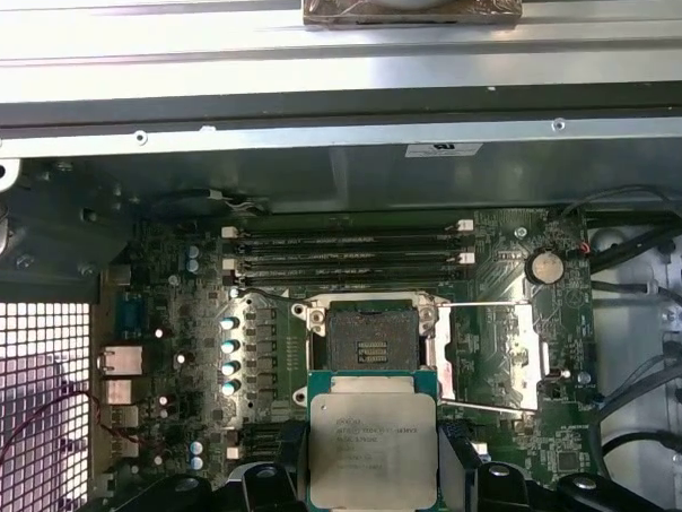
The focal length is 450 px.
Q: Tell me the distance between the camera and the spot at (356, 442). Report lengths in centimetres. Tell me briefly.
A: Looks like 14.9 centimetres.
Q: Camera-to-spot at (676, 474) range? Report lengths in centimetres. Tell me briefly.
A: I'd say 28.7 centimetres.
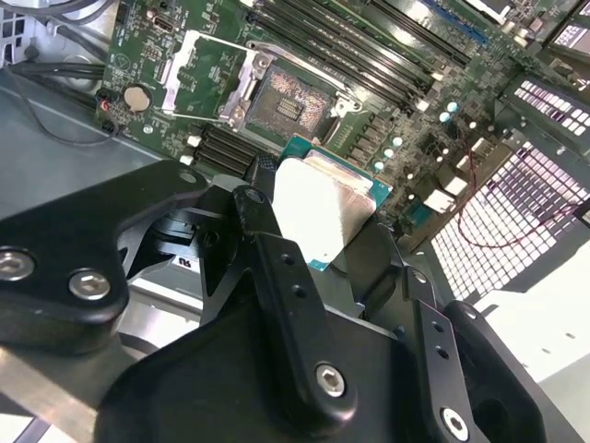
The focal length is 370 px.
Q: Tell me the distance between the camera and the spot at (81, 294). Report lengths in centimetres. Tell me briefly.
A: Looks like 5.7 centimetres.
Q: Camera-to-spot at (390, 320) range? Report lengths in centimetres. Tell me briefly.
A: I'd say 10.5 centimetres.
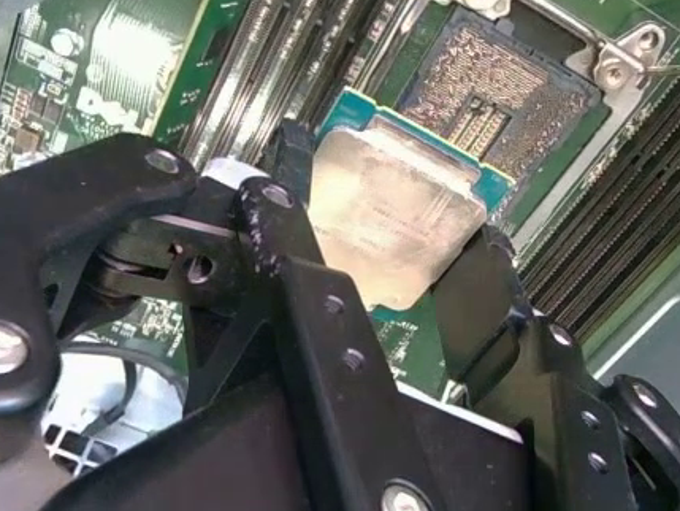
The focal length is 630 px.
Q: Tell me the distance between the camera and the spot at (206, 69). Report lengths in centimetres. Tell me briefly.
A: Looks like 17.3 centimetres.
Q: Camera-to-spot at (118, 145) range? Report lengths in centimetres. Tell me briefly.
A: I'd say 10.1 centimetres.
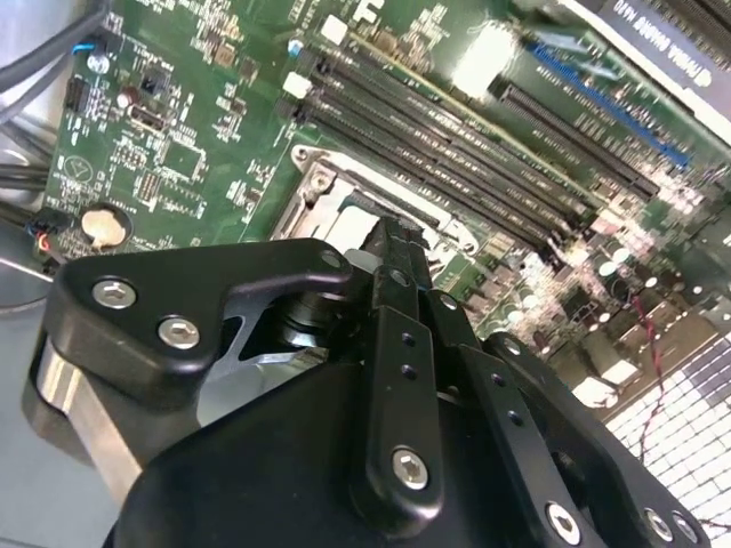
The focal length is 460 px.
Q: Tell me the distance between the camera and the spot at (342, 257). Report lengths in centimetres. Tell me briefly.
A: Looks like 11.3 centimetres.
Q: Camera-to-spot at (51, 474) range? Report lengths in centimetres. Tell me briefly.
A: I'd say 16.7 centimetres.
